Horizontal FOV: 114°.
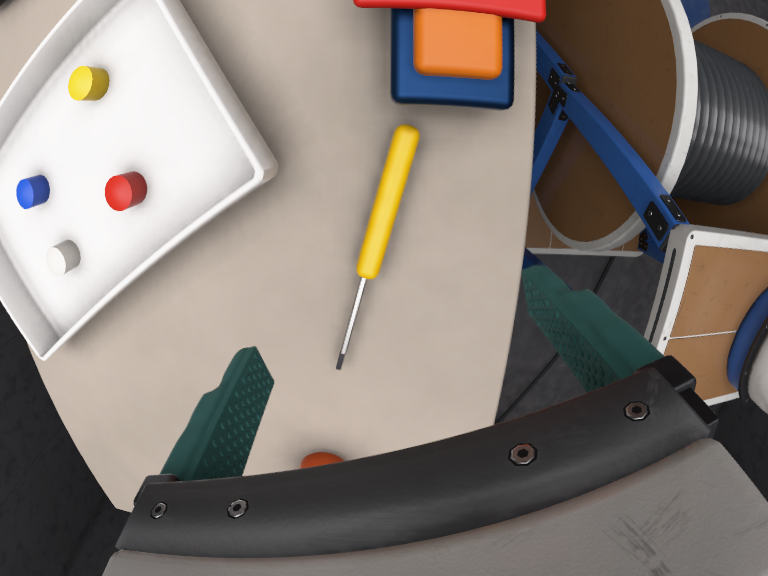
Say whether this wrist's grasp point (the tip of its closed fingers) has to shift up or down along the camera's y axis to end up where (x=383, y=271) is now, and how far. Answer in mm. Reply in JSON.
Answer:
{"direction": "up", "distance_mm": 31}

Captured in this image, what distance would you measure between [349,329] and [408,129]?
6.99 inches

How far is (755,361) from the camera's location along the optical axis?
30.5 cm

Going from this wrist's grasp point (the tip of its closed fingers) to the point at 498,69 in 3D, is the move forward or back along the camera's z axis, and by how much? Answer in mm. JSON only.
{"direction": "forward", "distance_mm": 66}

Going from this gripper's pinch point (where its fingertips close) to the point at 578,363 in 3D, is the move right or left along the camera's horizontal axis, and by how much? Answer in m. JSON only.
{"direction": "right", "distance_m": 0.054}

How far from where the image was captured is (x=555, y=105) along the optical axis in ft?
1.857

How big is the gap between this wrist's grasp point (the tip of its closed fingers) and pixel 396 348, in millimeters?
218

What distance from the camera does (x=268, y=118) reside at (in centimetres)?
28.1

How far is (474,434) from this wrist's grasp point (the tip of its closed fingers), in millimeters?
92

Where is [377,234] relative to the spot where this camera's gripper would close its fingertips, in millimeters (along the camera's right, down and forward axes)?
(-8, -59, 148)

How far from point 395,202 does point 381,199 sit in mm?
11

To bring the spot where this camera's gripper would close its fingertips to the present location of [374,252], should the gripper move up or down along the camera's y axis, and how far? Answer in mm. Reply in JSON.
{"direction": "up", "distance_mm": 45}

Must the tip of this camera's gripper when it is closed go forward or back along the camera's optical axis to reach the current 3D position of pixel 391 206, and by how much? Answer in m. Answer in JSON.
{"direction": "forward", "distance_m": 0.139}

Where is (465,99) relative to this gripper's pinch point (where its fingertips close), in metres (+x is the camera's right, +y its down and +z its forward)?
(0.054, -0.147, 0.089)

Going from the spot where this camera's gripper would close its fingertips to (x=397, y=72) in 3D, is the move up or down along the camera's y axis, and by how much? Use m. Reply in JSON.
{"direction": "up", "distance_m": 0.163}

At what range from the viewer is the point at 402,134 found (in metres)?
0.270

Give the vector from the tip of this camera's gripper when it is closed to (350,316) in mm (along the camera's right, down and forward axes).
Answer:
(-32, 8, 185)

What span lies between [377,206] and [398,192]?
2.0 centimetres

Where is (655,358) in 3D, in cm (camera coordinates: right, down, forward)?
(6.5, 1.7, 7.5)

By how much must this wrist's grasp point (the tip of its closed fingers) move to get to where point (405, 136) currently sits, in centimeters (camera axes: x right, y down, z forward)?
(1.3, -12.9, 11.8)
